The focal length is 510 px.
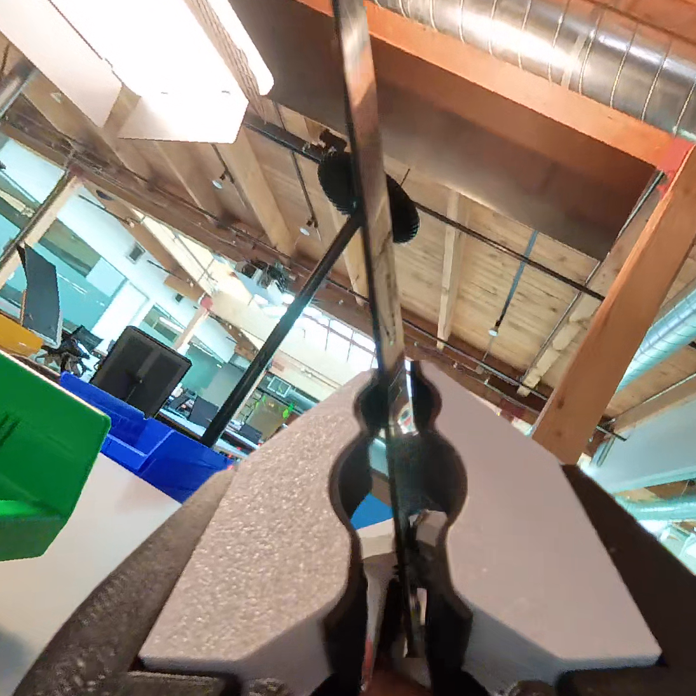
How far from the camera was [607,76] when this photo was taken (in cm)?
180.6

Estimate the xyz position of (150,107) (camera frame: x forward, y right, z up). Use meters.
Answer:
(0.815, -0.266, 0.321)

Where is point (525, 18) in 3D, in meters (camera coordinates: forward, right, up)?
(1.877, 0.623, 1.086)

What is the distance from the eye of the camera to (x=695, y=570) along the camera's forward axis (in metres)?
2.94

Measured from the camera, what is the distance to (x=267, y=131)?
13.942ft

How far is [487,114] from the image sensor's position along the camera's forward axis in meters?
2.52

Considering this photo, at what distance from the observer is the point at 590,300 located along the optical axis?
3.91 metres

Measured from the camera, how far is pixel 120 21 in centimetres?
68.9

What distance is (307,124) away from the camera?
4.29 m

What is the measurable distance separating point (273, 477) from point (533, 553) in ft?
0.15

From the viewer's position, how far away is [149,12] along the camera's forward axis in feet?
2.06

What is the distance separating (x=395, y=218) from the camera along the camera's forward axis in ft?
6.06

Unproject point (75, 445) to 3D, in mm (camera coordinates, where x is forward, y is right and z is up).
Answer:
(284, -142, -56)

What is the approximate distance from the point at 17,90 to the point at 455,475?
0.89 m
